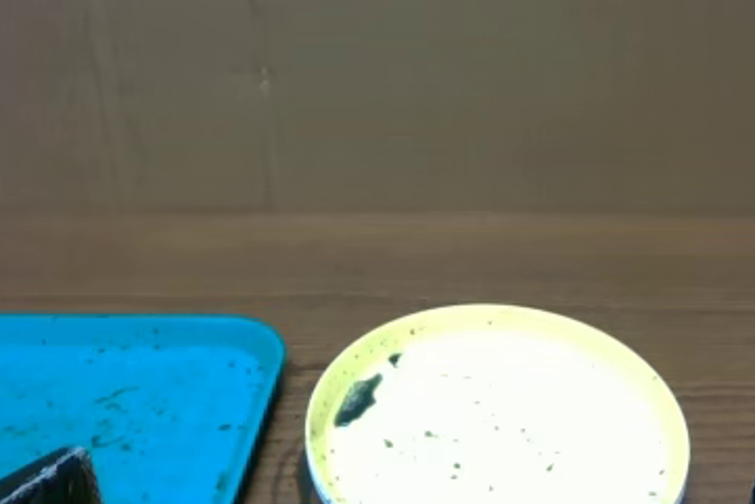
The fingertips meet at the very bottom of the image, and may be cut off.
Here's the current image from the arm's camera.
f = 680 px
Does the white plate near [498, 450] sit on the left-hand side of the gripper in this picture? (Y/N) N
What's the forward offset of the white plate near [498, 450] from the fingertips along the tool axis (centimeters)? 18.8
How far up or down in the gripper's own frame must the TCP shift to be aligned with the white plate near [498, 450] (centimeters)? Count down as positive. 16.3
